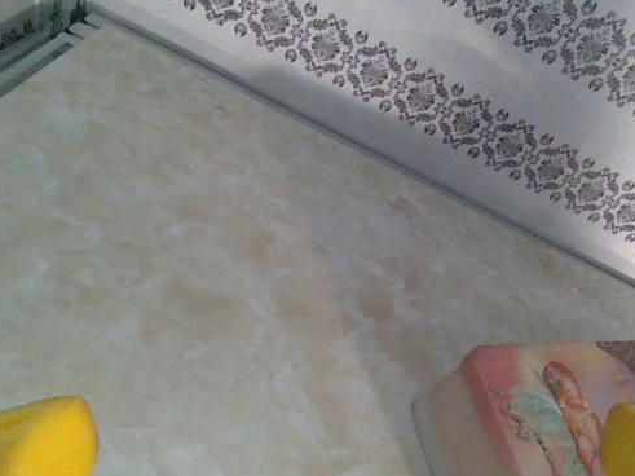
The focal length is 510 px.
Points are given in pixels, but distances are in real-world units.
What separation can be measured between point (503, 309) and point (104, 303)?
1.201 feet

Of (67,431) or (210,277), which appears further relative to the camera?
(210,277)

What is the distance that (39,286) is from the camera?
0.337 meters

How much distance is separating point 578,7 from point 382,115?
225mm

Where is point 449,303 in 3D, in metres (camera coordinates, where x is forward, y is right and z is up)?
(0.478, 0.126, -0.062)

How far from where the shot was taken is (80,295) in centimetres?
34.3

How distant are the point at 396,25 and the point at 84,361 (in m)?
0.423

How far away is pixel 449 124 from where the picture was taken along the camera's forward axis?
1.902 ft

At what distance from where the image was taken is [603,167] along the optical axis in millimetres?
574

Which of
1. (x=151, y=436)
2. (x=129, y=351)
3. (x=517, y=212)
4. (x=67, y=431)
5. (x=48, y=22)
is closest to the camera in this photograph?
(x=67, y=431)

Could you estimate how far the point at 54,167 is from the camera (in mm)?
402

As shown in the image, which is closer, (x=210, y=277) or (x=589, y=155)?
(x=210, y=277)

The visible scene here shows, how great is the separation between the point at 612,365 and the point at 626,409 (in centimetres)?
34.7

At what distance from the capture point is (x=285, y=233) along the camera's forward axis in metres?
0.452

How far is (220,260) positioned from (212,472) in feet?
0.524

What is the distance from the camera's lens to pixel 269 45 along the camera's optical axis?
56.4 centimetres

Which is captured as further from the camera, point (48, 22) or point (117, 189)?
point (48, 22)

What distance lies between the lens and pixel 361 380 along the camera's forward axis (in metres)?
0.386

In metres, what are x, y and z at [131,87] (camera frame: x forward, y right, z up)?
(0.497, -0.178, 0.145)

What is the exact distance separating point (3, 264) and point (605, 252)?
65.9cm

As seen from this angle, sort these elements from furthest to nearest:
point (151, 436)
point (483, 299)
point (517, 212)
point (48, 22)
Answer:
point (517, 212) > point (48, 22) > point (483, 299) > point (151, 436)

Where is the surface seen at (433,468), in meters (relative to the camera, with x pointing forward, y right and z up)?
(0.356, 0.083, -0.165)

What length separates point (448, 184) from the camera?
628 mm
